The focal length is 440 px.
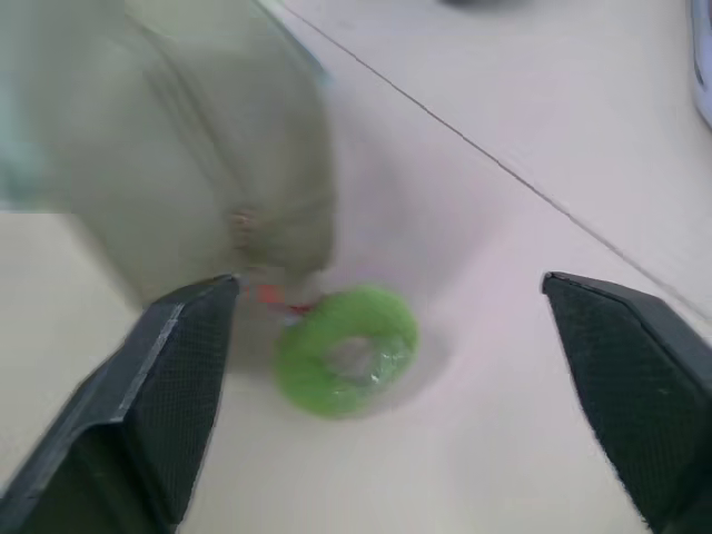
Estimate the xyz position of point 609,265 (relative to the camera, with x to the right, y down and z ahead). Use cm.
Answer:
(14.7, 0.0, 24.8)

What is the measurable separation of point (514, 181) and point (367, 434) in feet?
0.61

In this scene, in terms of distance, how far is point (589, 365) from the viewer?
0.08m

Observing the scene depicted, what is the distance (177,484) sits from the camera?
0.07m

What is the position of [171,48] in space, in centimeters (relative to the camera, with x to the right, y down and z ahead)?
(-5.0, -6.1, 12.3)

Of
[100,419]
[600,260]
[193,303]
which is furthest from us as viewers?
[600,260]

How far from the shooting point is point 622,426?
0.07 metres

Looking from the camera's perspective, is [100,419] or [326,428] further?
[326,428]

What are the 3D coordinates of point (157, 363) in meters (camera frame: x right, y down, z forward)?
(-0.028, 0.014, 0.064)

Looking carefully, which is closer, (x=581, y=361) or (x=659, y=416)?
(x=659, y=416)

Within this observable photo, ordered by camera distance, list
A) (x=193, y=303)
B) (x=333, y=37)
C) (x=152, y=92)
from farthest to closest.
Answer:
(x=333, y=37)
(x=152, y=92)
(x=193, y=303)

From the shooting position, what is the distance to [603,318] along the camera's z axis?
0.08 metres

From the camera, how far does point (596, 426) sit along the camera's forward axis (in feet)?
0.26

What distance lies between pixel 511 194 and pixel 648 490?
0.23m

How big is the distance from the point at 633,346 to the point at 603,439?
20 millimetres

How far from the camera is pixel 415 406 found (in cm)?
20.3

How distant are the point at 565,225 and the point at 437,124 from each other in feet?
0.37

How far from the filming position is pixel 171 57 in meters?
0.12

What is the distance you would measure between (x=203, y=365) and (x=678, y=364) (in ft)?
0.25

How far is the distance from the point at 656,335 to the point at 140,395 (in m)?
0.08

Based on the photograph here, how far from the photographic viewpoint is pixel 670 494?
0.06 meters

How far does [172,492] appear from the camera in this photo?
6.7 cm

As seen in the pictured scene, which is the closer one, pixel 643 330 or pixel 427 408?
pixel 643 330
